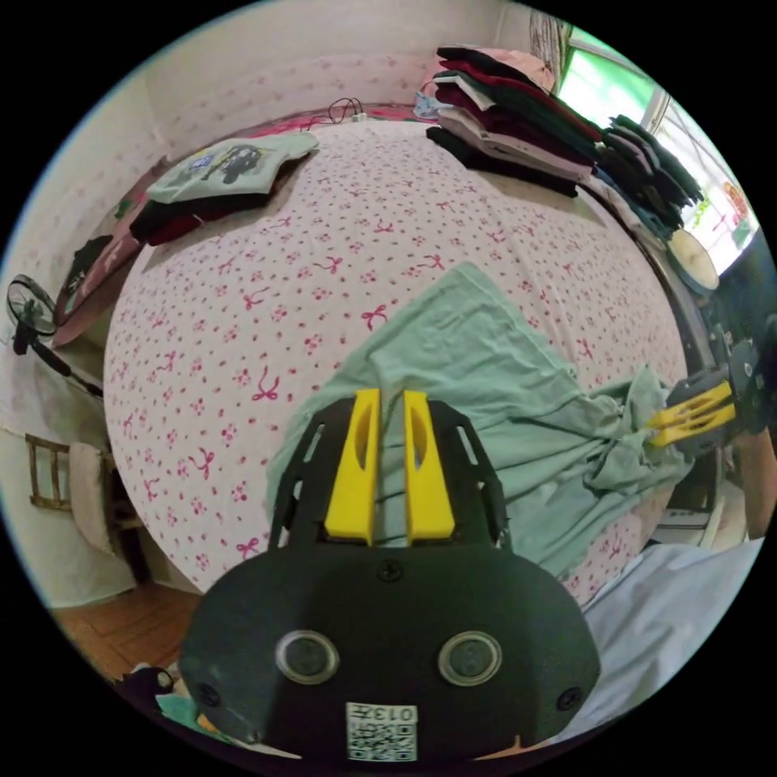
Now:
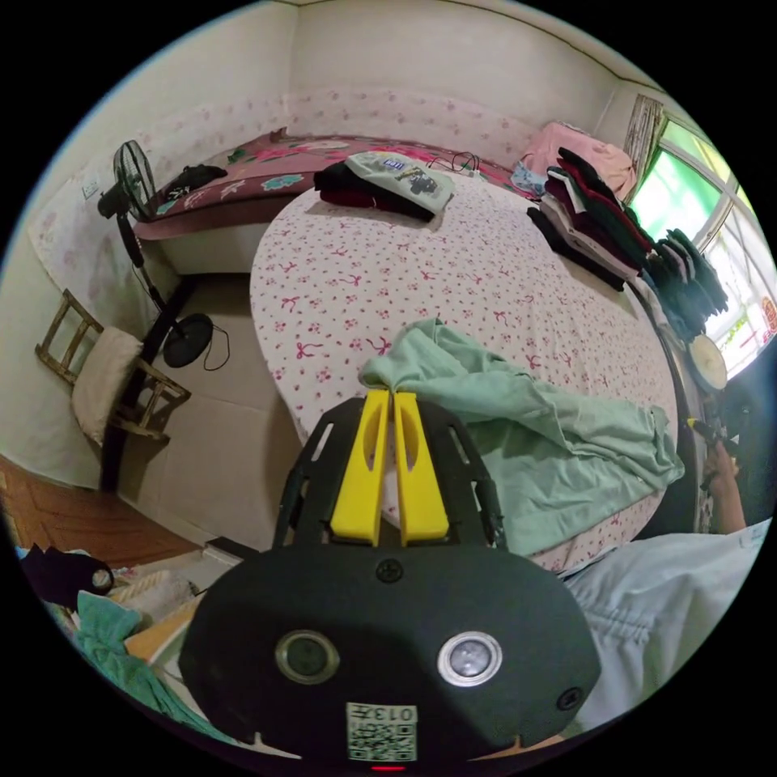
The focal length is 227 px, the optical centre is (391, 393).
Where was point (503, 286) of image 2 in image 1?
[381, 254]
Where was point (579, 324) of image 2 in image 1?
[531, 264]
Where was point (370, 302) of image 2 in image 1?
[186, 392]
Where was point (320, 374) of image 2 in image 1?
[172, 515]
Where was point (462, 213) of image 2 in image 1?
[325, 168]
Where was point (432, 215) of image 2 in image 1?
[266, 195]
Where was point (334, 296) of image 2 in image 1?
[157, 399]
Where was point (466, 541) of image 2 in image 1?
on the gripper
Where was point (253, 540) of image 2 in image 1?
hidden
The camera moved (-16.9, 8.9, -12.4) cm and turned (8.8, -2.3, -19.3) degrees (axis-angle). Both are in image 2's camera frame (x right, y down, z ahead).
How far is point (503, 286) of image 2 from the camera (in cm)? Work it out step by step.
Same point in image 1: (381, 254)
Lens distortion: too large to triangulate
Estimated depth ≈ 38.1 cm
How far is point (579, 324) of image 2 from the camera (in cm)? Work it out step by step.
Same point in image 1: (531, 264)
Lens distortion: too large to triangulate
Estimated depth ≈ 38.4 cm
